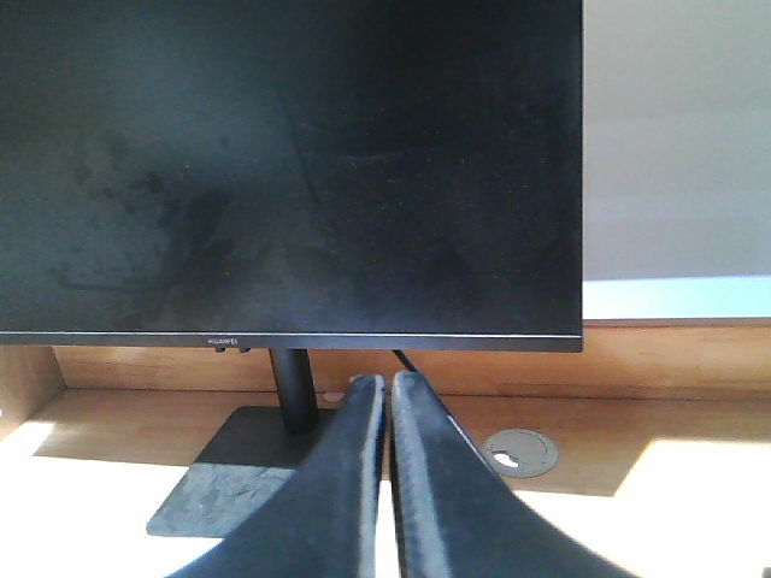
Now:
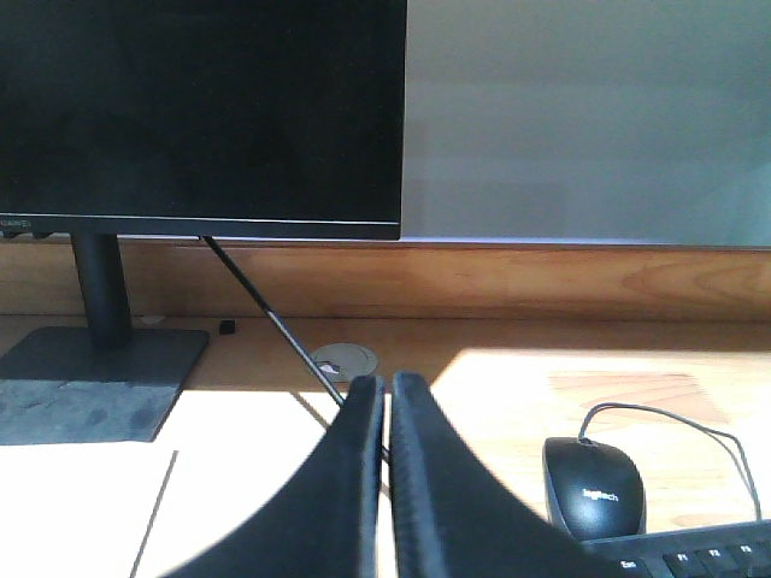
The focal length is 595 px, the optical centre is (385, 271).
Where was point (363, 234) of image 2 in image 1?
[542, 342]
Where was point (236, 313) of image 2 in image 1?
hidden
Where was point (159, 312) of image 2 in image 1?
[340, 389]
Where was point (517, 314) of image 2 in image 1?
[713, 395]
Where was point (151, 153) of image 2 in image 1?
[337, 278]
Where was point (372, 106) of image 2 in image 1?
[549, 224]
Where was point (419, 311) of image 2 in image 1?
[598, 390]
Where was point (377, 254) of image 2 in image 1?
hidden
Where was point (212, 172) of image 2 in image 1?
[392, 293]
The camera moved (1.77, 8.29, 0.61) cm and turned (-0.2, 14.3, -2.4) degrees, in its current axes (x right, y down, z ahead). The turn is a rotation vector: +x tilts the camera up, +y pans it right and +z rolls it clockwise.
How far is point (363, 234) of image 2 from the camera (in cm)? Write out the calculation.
Same point in image 1: (542, 342)
Lens distortion: small
With the camera's turn undone = (542, 342) rotated by (0.2, -14.3, 2.4) degrees = (387, 341)
Shift in y = 341 − 234 = 107 px
Pixels from centre = 341 − 271 = 70 px
Depth = (focal length × move down − pixels from centre × move ahead) / shift = (595 × 8.29 − 70 × 0.61) / 107 = (4932.55 − 42.7) / 107 = 4889.85 / 107 = 45.7 cm
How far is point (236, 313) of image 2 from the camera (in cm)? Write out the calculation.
Same point in image 1: hidden, so can't triangulate
Estimated depth ≈ 63.7 cm
